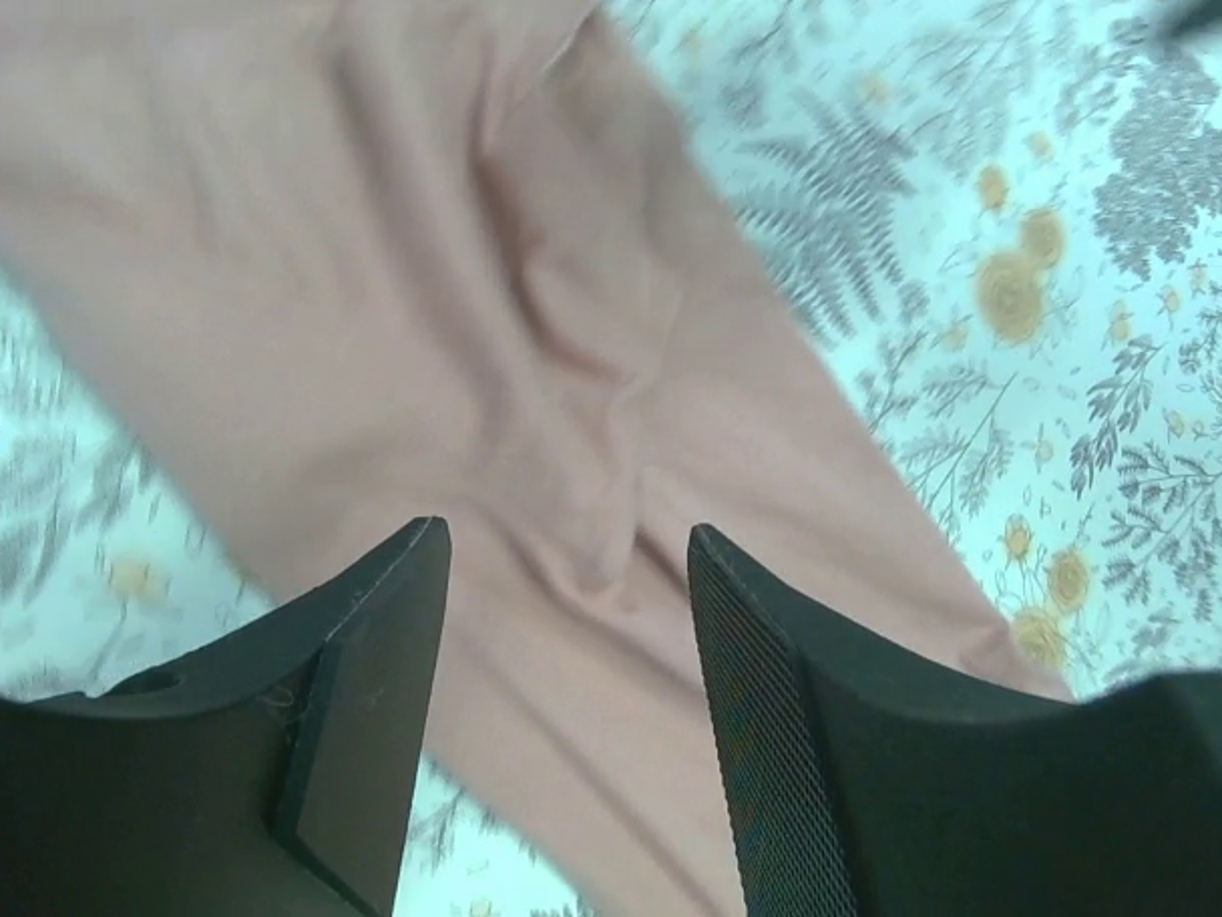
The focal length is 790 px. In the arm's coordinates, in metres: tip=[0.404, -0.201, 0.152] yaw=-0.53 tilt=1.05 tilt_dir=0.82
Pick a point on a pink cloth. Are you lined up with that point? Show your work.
Pink cloth: pixel (368, 224)
Going straight down, the gripper lands at: (424, 539)
Offset right in the picture: about -0.024 m
Offset up in the picture: about 0.111 m
Picture right, in the arm's axes = (cos(yaw), sin(yaw)) = (cos(-0.53), sin(-0.53)) = (0.863, -0.506)
Picture up, in the arm's axes = (-sin(yaw), cos(yaw)) = (0.506, 0.863)
Move = offset right * picture right + offset up * picture up = -0.024 * (0.863, -0.506) + 0.111 * (0.506, 0.863) = (0.035, 0.108) m
New position = tip + move = (0.404, -0.201) + (0.035, 0.108) = (0.439, -0.093) m
Length of the move = sqrt(0.035^2 + 0.108^2) = 0.114 m
Lined up (within 0.02 m)? 0.114 >= 0.02, so no
